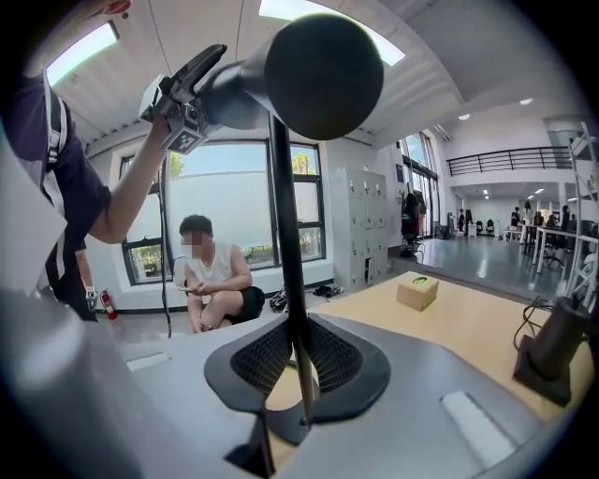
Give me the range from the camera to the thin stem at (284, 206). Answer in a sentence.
Relative to the camera, the thin stem at (284, 206) sits at a depth of 0.09 m.
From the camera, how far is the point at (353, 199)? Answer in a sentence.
From the look of it, the point at (353, 199) is 1.83 m from the camera.
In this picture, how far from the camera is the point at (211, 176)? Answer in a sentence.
From the lens, the point at (211, 176) is about 1.85 m away.
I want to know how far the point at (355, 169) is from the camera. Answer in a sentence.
From the look of it, the point at (355, 169) is 1.80 m from the camera.
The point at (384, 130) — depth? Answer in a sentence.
From where the picture was taken, the point at (384, 130) is about 2.05 m away.
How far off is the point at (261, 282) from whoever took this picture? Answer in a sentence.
From the look of it, the point at (261, 282) is 2.02 m from the camera.
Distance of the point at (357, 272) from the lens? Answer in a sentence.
The distance between the lens and the point at (357, 272) is 2.00 m.
